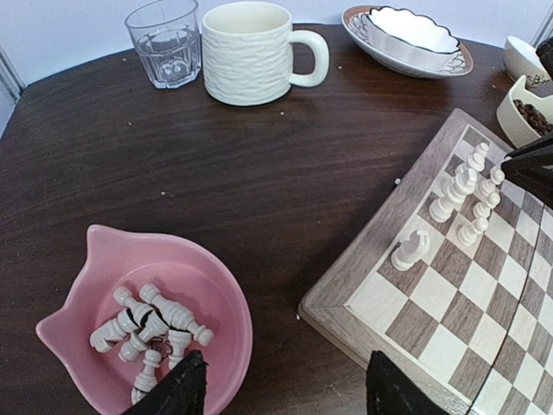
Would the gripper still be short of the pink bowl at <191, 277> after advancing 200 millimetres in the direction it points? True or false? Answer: False
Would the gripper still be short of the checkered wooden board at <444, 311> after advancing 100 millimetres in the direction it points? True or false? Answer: False
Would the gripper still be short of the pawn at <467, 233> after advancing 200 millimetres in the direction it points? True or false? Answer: False
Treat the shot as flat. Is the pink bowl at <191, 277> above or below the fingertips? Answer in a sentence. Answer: The pink bowl at <191, 277> appears above the fingertips in the shot.
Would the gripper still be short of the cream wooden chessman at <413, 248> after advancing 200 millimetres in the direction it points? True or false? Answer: False
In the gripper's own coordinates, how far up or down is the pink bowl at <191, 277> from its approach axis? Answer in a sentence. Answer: The up/down offset of the pink bowl at <191, 277> from the tool axis, in the gripper's own frame, is 3.3 centimetres down.
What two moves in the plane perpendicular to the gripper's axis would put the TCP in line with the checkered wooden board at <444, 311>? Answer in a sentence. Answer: The sideways and vertical offset from the gripper's axis to the checkered wooden board at <444, 311> is 11.0 centimetres right and 4.6 centimetres down.
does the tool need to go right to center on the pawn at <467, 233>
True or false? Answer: True
